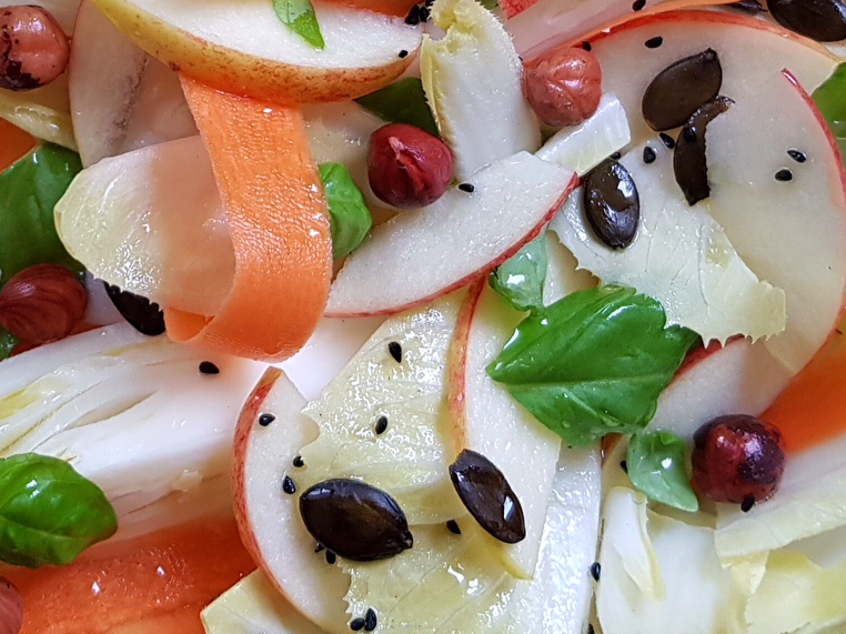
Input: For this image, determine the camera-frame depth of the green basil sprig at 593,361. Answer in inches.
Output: 11.7 inches
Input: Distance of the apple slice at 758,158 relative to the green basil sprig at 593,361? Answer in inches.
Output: 1.9 inches
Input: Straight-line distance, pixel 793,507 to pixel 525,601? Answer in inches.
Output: 2.0 inches
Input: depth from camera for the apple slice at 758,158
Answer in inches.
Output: 12.2 inches
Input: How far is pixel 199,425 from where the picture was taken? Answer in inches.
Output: 12.0 inches
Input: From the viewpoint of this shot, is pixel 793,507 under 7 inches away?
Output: no
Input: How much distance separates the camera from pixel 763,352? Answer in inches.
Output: 12.4 inches
